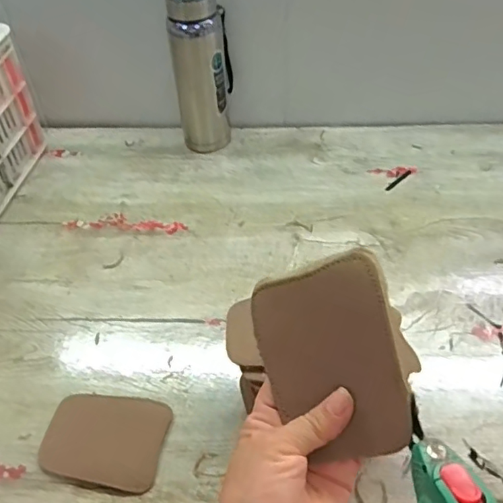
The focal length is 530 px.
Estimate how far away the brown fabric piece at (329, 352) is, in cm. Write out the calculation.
Endpoints: (309, 265), (358, 458)
True size ≈ 12.0 cm
Size in pixels = √((358 - 309)² + (458 - 265)²) = 199 px
Depth = focal length × true size / size in pixels = 530 × 12.0 / 199 = 32.0 cm
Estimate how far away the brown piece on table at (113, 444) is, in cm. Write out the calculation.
Endpoints: (49, 424), (161, 453)
True size ≈ 11.0 cm
Size in pixels = √((161 - 49)² + (453 - 424)²) = 116 px
Depth = focal length × true size / size in pixels = 530 × 11.0 / 116 = 50.3 cm
